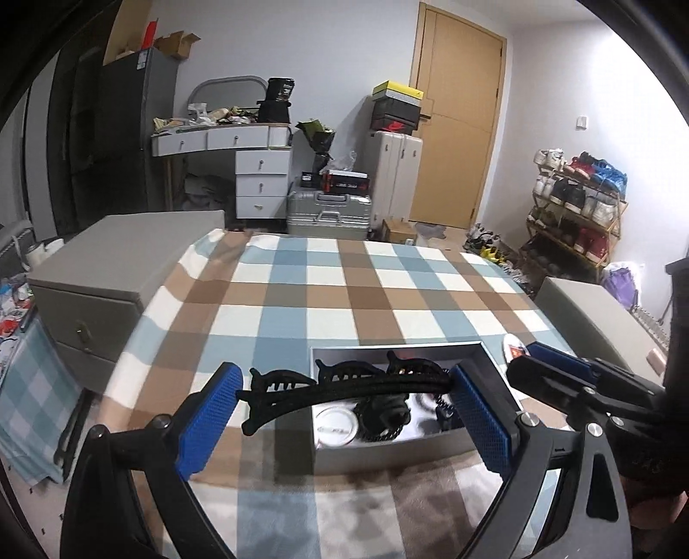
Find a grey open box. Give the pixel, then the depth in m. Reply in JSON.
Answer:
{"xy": [387, 456], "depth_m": 0.166}

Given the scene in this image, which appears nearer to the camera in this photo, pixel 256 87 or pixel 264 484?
pixel 264 484

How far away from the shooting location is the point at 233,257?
46.6 centimetres

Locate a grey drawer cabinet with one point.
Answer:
[112, 275]

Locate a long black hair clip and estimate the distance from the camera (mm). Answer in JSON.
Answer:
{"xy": [344, 382], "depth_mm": 104}

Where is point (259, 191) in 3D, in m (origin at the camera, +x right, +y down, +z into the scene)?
(-0.543, -0.650, 1.540)

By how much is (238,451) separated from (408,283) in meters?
0.383

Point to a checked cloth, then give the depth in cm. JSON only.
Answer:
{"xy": [366, 293], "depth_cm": 42.6}

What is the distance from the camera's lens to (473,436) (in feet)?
0.259

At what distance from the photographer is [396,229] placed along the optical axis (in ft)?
5.027

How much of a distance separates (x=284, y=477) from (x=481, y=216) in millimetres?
2698

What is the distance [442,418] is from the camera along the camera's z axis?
0.752ft

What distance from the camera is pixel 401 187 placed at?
159.8 cm

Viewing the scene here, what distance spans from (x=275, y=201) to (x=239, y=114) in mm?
671

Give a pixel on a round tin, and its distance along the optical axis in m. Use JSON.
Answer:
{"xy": [336, 425], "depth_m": 0.226}

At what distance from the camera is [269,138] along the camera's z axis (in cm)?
135.5

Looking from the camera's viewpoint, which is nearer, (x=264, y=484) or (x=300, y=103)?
(x=264, y=484)

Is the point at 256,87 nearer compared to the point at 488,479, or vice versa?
the point at 488,479

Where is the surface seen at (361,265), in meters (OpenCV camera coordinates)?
(0.031, -0.055, 0.506)

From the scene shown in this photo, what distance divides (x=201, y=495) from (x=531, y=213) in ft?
6.406

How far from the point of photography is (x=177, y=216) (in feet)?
1.711

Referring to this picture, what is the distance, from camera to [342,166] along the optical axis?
5.312 feet
